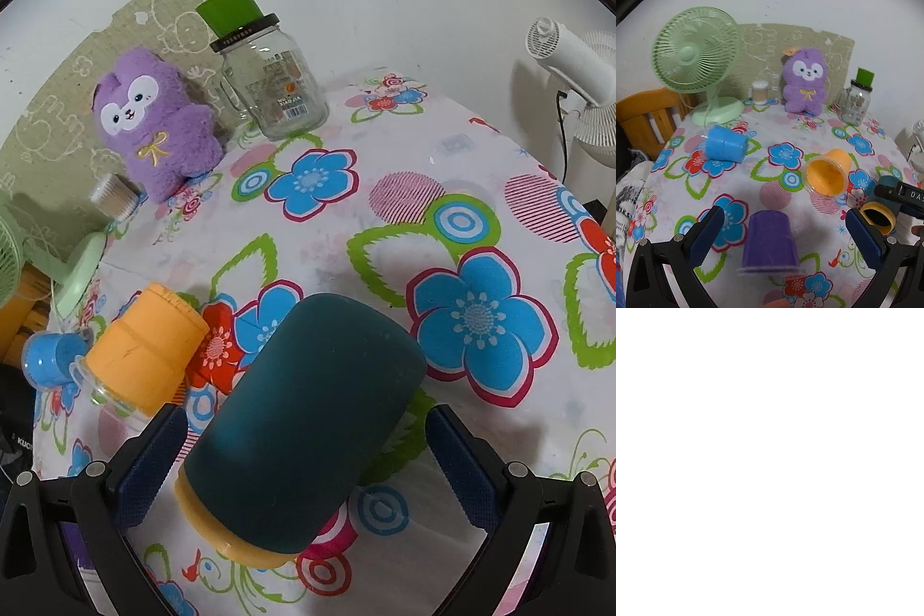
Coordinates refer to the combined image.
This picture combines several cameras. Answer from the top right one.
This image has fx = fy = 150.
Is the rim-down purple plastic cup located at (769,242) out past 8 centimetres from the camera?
yes

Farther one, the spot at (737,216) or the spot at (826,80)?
spot at (826,80)

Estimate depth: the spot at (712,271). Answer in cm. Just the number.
14.1

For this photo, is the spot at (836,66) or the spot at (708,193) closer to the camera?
spot at (708,193)

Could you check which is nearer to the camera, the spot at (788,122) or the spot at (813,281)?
spot at (813,281)

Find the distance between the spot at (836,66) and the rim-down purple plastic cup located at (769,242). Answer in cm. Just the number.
54.2

